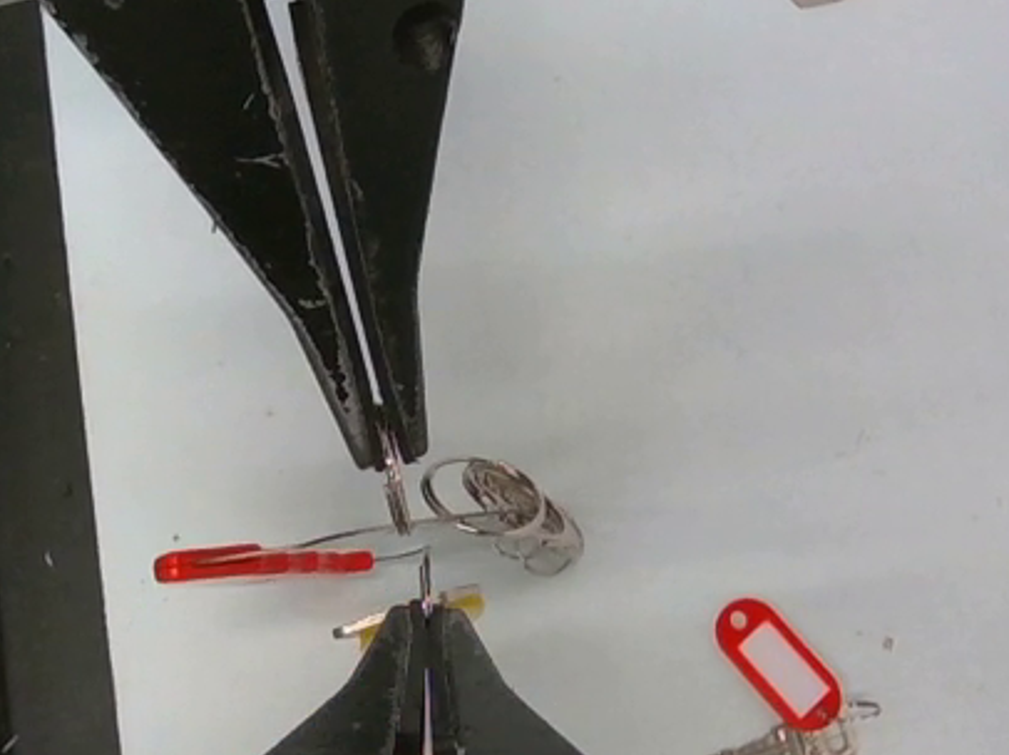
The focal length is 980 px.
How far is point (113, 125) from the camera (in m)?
0.324
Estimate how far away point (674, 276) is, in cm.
33.7
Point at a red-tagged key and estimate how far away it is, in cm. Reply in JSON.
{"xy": [759, 639], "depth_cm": 31.3}
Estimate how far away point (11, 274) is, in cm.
31.7
